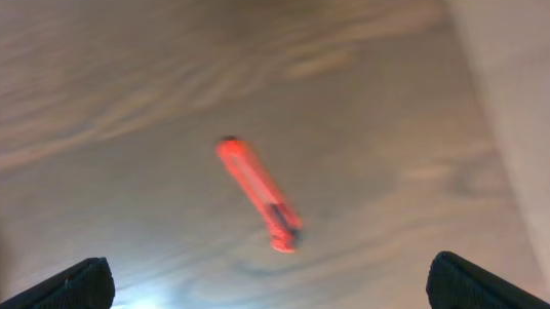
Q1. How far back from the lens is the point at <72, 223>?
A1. About 350 mm.

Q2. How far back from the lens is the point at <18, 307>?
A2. About 62 mm.

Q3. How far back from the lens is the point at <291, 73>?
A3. About 416 mm.

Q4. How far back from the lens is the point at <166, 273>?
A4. About 368 mm.

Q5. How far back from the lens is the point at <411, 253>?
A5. About 439 mm.

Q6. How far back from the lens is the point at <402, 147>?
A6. About 445 mm.

